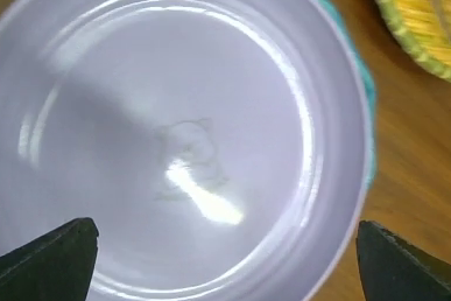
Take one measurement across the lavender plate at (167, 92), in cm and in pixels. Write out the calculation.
Actual size ≈ 20.0 cm
Edges: (8, 8), (319, 285)
Size in the image = √((319 - 8)² + (285 - 8)²) = 416 px
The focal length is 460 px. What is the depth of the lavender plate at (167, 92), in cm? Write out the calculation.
Distance = focal length × actual size / size in the image = 460 × 20.0 / 416 = 22.1 cm
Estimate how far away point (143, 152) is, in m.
0.221
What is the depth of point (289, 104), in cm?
24.9
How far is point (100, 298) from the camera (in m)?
0.216
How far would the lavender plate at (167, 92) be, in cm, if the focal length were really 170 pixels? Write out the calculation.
Distance = focal length × actual size / size in the image = 170 × 20.0 / 416 = 8.2 cm
